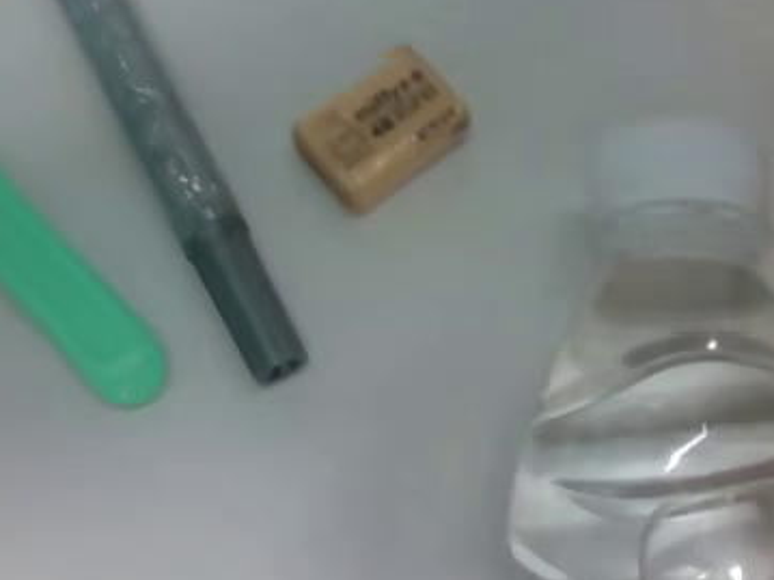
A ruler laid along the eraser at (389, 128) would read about 1.3 in.
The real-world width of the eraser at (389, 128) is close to 0.9 in.
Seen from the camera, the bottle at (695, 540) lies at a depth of 7.7 in.
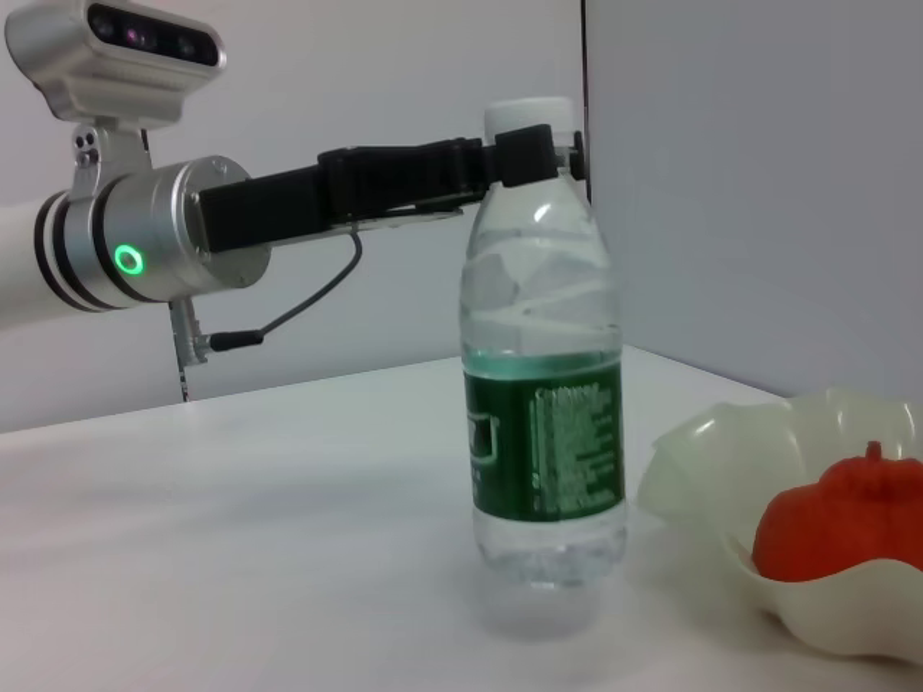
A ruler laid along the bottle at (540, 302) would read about 6.8 in.
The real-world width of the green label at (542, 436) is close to 2.1 in.
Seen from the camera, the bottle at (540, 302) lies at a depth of 11.7 in.
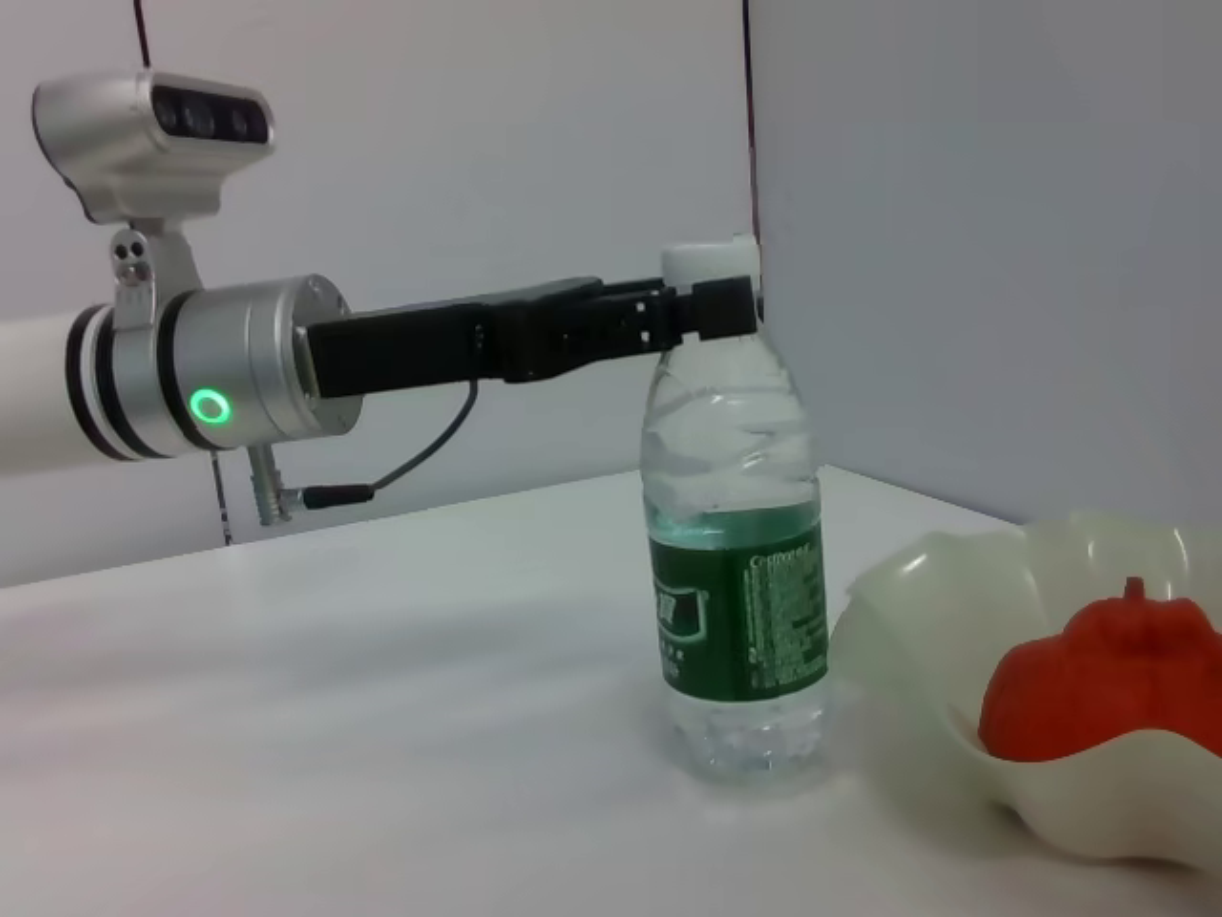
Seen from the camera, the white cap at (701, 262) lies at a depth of 14.1 in.
